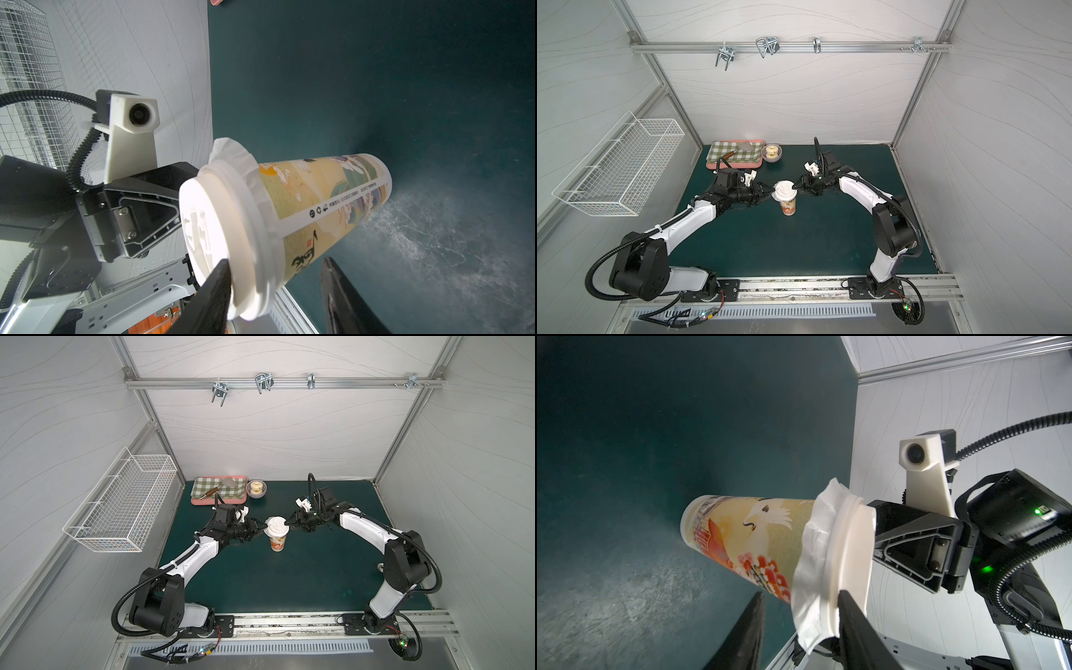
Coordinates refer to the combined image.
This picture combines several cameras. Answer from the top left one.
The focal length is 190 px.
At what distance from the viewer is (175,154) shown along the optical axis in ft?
2.043

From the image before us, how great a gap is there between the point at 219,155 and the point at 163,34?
56.9cm

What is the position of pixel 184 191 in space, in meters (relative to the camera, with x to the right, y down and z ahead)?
(-0.054, 0.016, 0.119)

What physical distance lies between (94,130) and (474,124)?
0.311 m

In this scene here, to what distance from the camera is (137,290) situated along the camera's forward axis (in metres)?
0.367

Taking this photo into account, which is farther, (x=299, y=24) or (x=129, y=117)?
(x=299, y=24)

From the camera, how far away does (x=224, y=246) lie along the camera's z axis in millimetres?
87

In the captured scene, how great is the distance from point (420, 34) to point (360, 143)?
0.344ft

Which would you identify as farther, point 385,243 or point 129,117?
point 385,243

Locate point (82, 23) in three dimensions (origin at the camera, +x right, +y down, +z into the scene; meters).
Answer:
(-0.430, -0.302, 0.429)

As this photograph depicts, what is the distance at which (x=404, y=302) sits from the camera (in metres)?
0.201

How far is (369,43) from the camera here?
200 millimetres

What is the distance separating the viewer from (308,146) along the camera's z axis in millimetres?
284

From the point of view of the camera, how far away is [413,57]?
171 mm

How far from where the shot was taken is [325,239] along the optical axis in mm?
116

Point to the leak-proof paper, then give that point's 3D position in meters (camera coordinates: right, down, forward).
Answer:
(231, 153), at (-0.022, -0.006, 0.108)

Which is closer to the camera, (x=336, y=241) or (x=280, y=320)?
(x=336, y=241)

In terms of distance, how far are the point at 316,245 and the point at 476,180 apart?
144 millimetres
